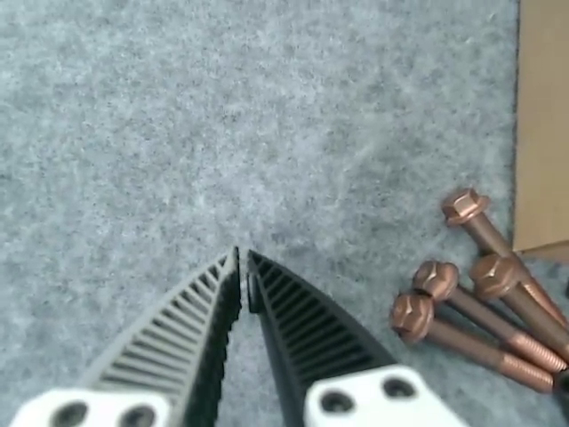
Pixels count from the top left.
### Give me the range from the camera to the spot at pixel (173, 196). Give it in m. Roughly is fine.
0.17 m

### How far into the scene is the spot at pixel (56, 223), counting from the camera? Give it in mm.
163 mm

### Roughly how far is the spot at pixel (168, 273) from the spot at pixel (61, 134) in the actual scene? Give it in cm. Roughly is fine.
8 cm

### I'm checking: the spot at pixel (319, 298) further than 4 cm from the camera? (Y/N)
Y

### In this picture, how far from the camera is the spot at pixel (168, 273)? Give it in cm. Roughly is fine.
16 cm

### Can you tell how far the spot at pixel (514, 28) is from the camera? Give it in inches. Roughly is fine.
8 in

